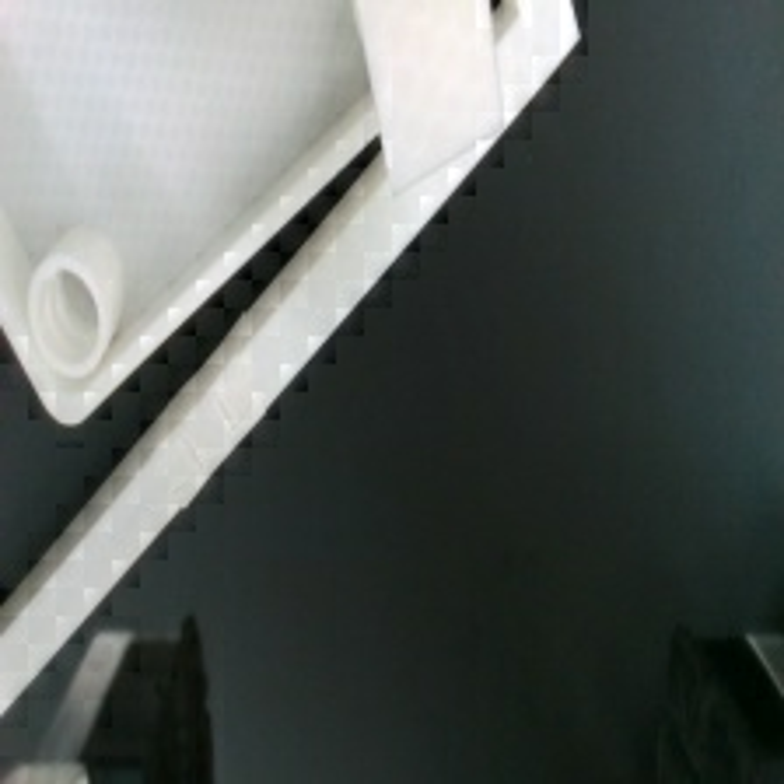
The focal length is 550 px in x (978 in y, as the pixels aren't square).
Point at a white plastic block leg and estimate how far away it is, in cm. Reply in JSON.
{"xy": [435, 71], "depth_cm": 13.7}
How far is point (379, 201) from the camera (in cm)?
24.9
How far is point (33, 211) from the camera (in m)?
0.258
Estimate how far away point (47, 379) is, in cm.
25.0
